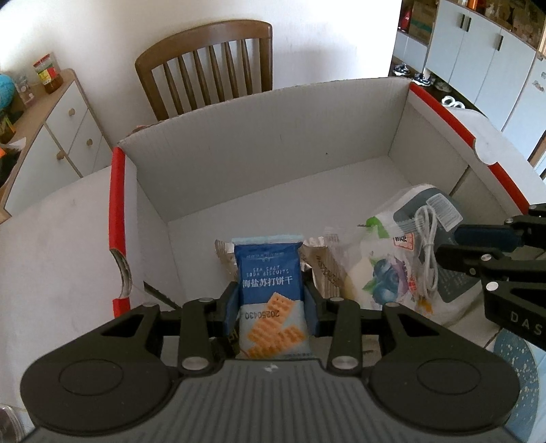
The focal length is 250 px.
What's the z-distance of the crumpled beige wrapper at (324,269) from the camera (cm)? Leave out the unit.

18.2

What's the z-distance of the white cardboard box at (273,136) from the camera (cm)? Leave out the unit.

21.1

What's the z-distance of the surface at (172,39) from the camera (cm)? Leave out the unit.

56.9

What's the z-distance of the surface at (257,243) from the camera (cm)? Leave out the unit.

16.3

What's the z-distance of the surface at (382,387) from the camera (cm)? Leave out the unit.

4.7

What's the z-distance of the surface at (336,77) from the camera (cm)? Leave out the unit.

95.2

